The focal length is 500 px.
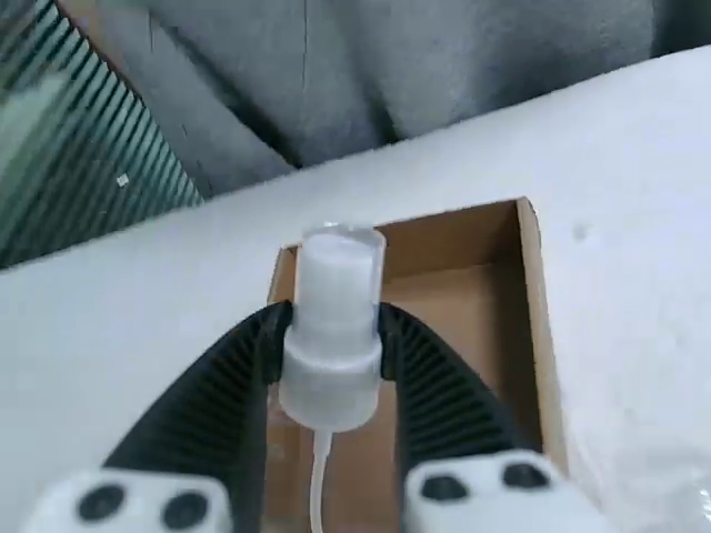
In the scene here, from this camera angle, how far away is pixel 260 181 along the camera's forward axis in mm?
506

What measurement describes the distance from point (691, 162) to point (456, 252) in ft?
0.547

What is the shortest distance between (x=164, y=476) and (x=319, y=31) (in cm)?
37.4

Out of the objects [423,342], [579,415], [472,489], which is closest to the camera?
[472,489]

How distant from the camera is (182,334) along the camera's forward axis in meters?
0.428

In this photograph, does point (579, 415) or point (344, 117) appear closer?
point (579, 415)

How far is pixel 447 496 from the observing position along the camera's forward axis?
3.00 inches

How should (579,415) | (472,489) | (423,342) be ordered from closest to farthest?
(472,489), (423,342), (579,415)

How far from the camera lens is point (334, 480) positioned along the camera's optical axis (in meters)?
0.295

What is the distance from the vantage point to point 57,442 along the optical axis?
424 millimetres

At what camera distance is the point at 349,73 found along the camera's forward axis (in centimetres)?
40.8

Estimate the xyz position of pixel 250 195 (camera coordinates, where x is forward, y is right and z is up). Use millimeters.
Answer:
(508, -119, 72)

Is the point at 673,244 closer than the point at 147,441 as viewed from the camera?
No

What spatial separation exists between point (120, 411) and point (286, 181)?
0.821ft

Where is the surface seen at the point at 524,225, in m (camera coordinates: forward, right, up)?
(0.270, 0.084, 0.022)

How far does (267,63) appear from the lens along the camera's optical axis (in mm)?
413

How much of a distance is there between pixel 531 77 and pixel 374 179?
0.502 feet

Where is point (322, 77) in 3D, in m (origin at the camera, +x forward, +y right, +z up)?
(0.415, -0.037, 0.157)

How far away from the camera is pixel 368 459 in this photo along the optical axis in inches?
11.58

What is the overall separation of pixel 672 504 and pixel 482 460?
0.194 m

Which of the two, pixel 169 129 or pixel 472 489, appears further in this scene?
pixel 169 129

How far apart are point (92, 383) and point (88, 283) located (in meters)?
0.153

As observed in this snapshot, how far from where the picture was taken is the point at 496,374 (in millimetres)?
283
